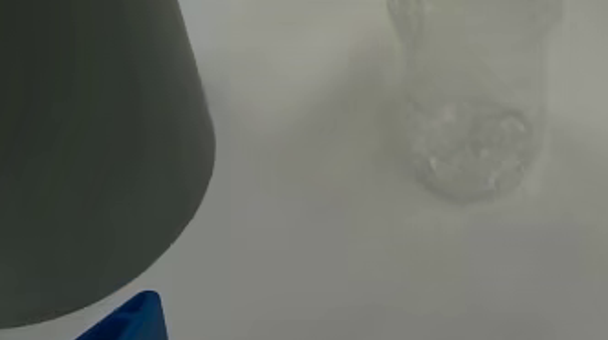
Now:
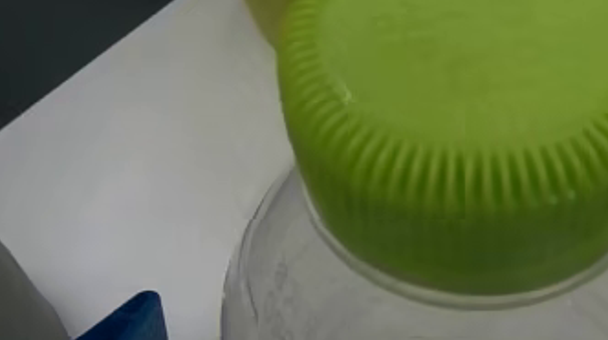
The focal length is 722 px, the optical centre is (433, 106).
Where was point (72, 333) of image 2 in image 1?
[198, 96]
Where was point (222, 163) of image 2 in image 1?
out of view
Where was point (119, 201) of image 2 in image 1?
[212, 25]
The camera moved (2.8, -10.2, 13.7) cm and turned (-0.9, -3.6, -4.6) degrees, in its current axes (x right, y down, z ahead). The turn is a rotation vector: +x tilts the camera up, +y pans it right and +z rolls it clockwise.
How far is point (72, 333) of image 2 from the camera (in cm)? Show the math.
In image 1: (198, 96)
Lens distortion: small
Corrected for the turn = (198, 96) rotated by (0.9, 3.6, 4.6) degrees = (249, 68)
Shift in y = 68 - 333 = -265 px
Pixels from centre = 68 - 106 = -38 px
Depth = (focal length × move down - pixels from centre × move ahead) / shift = (722 × (-10.2) - (-38) × 13.7) / (-265) = (-7364.4 - (-520.6)) / (-265) = -6843.8 / (-265) = 25.8 cm
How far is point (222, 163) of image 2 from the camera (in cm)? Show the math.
In image 1: out of view, so can't triangulate
Depth ≈ 29.8 cm
